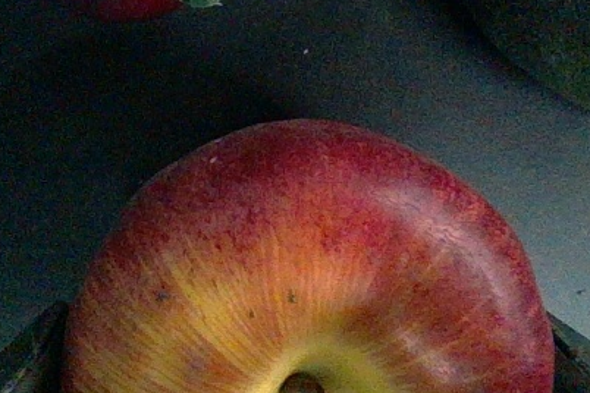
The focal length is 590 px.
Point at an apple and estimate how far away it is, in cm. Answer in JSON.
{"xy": [311, 349], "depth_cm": 7.6}
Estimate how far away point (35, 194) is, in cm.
13.4
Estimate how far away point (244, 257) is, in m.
0.071
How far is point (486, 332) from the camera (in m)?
0.073
